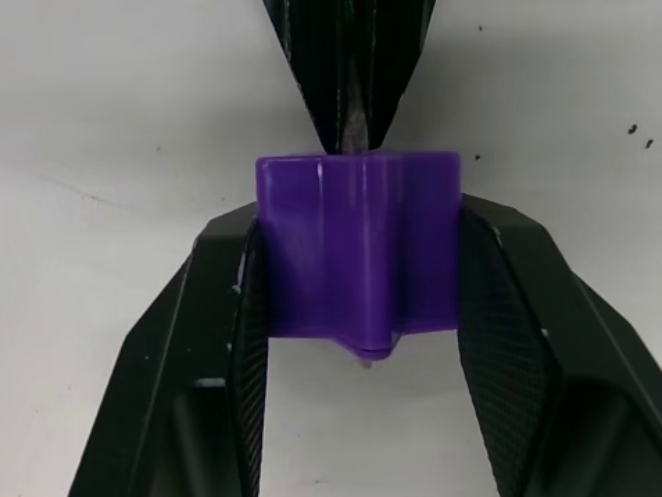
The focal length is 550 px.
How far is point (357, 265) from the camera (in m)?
0.078
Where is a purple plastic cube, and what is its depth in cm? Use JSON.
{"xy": [358, 240], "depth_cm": 7.8}
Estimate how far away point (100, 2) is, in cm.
10.1
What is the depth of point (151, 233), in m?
0.102
